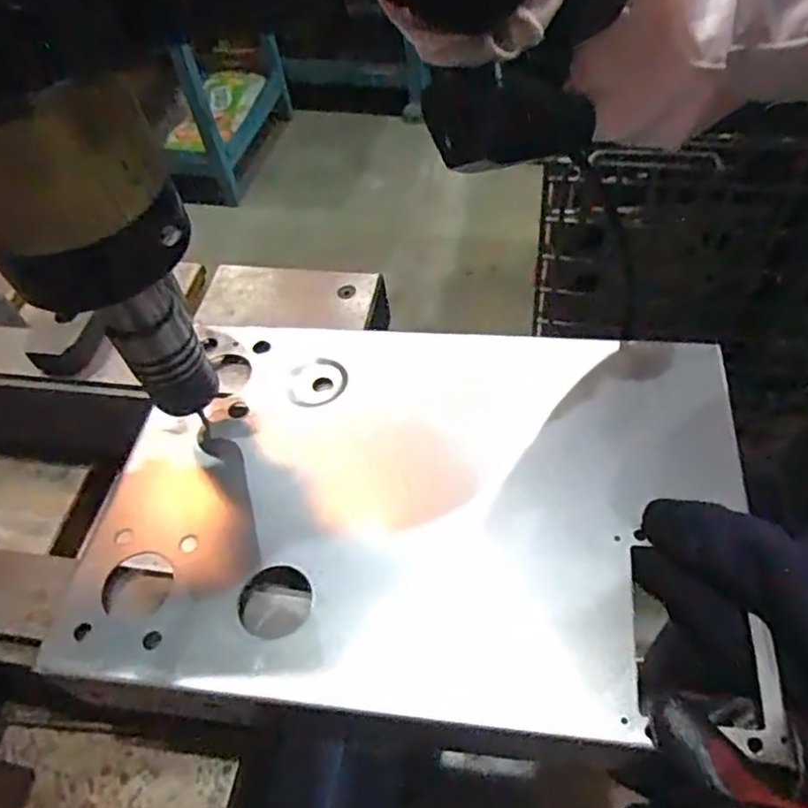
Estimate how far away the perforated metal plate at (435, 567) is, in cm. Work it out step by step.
Edge pixels: (131, 450), (744, 506)
Actual size: about 29.7 cm
Size in pixels = sqrt((744 - 131)^2 + (506 - 450)^2) = 616 px
Focal length: about 660 px
Distance from the camera = focal length * actual size / size in pixels = 660 * 29.7 / 616 = 31.8 cm
